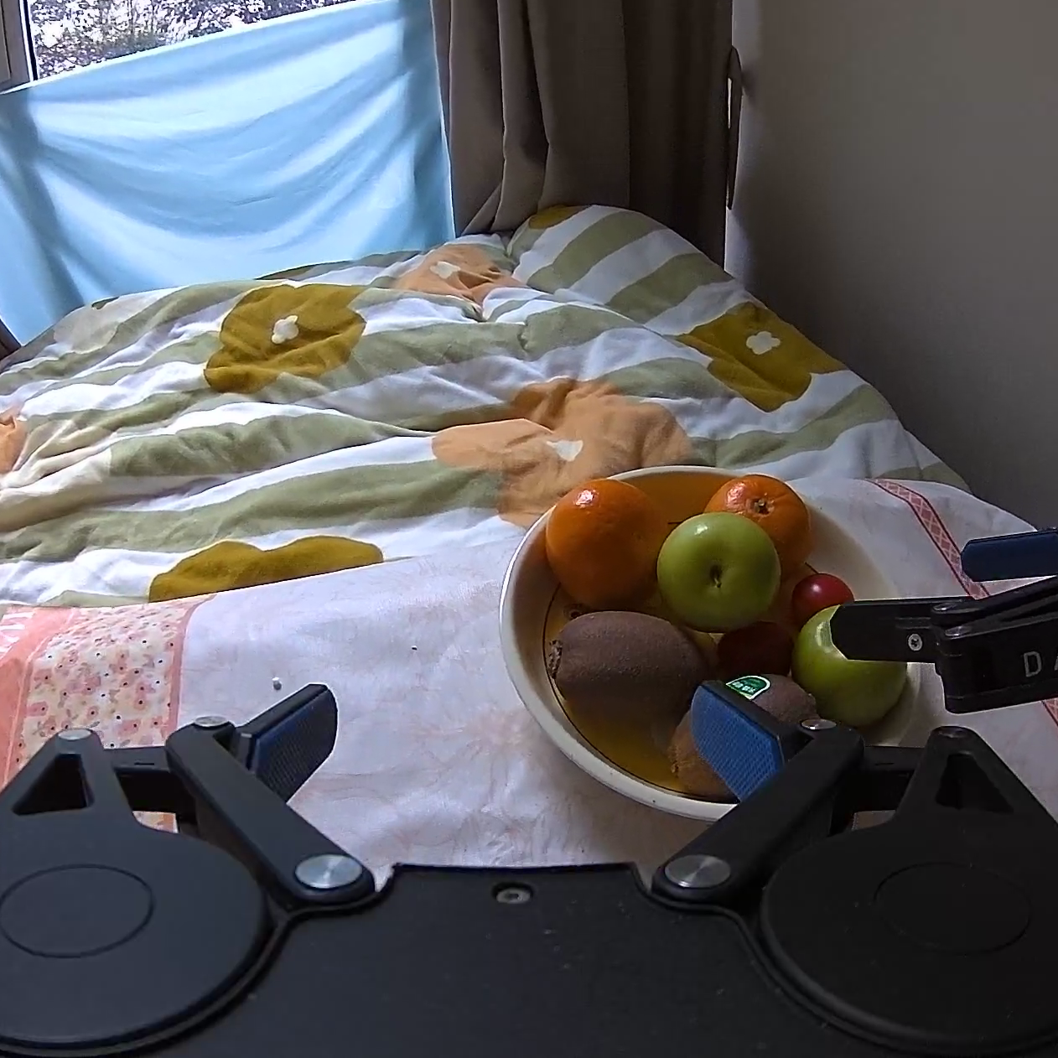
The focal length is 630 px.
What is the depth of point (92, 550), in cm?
63.2
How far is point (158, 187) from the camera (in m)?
1.062
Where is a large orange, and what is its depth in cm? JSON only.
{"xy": [767, 500], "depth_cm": 29.1}
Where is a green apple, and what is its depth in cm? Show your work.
Position in the image: (716, 563)
Endpoints: (718, 512), (718, 631)
Size in pixels = 631 - 512 = 119 px
Real size ≈ 5.0 cm
Distance = focal length × real size / size in pixels = 630 × 5.0 / 119 = 26.5 cm
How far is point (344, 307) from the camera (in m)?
0.835
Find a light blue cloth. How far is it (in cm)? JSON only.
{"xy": [282, 143], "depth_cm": 110.0}
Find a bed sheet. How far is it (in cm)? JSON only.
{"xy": [404, 405], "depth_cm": 74.9}
